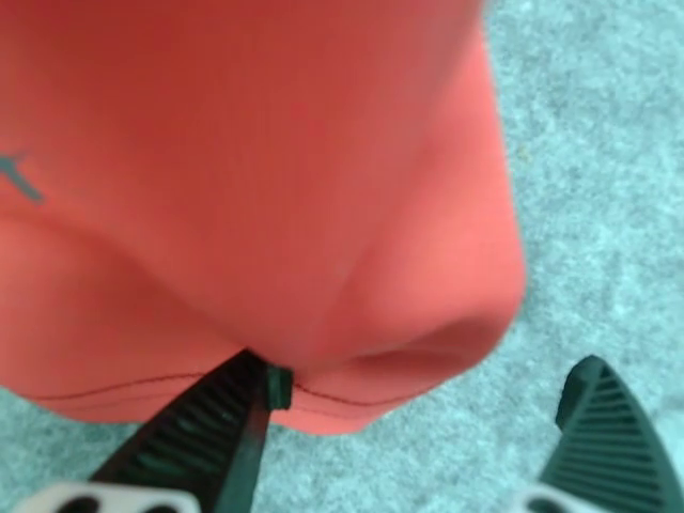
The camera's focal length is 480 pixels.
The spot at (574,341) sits 0.140 metres from the camera.
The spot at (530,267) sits 0.142 metres from the camera.
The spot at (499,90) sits 0.146 metres from the camera.
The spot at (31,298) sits 0.120 metres from the camera.
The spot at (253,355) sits 0.114 metres from the camera.
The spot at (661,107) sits 0.149 metres from the camera.
